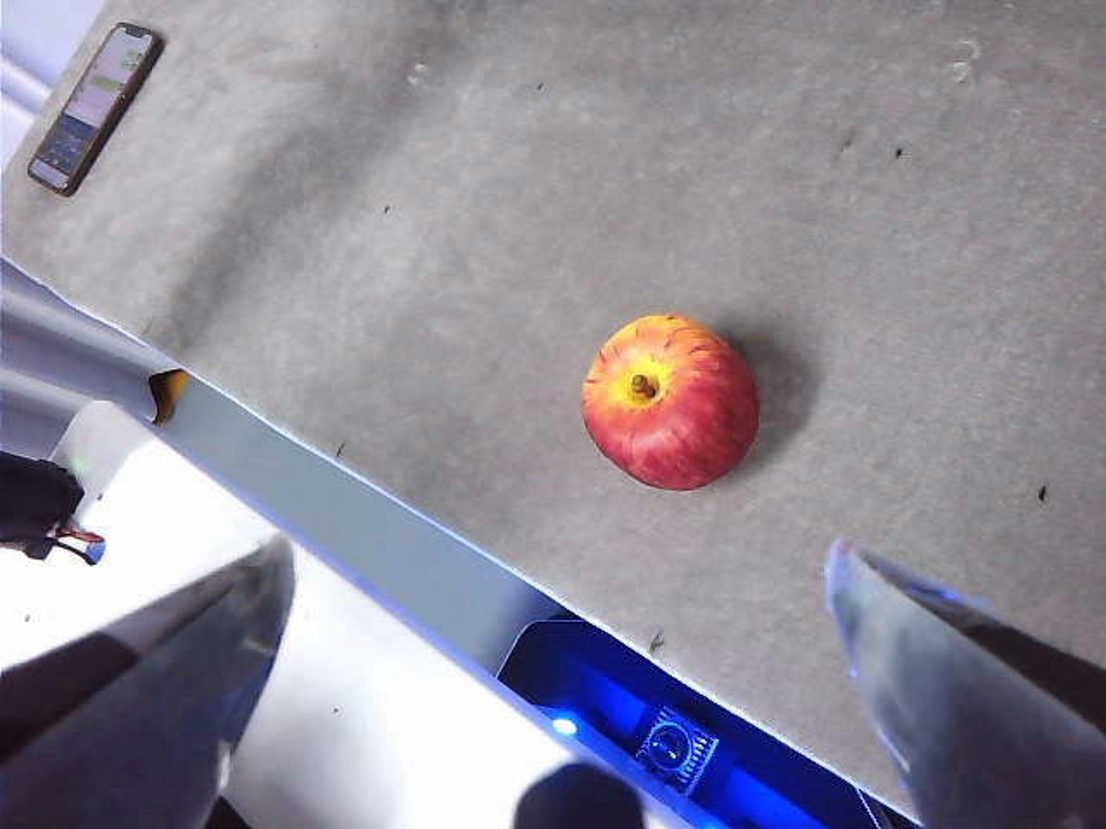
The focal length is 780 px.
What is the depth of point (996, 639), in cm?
9.8
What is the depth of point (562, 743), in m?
0.344
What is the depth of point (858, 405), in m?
0.333
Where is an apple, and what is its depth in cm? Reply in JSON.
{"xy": [671, 401], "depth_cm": 30.1}
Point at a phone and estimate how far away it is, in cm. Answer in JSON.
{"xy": [97, 109], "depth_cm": 67.6}
